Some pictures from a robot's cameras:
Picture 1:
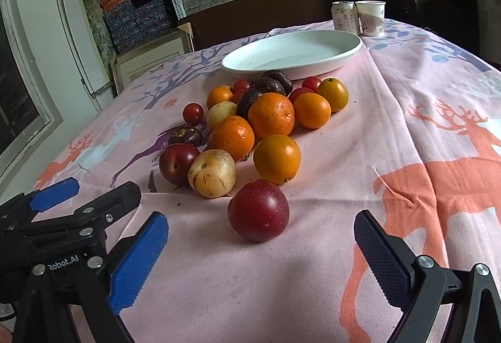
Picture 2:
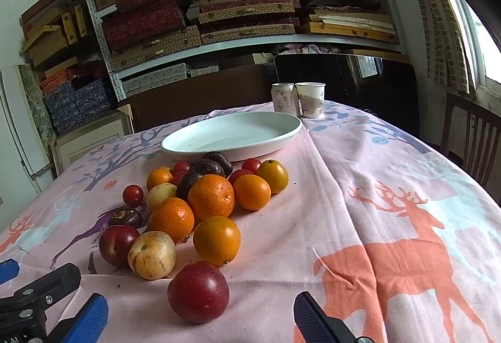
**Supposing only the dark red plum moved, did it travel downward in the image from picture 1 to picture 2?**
yes

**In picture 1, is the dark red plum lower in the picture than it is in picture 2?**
no

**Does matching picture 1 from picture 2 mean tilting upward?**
no

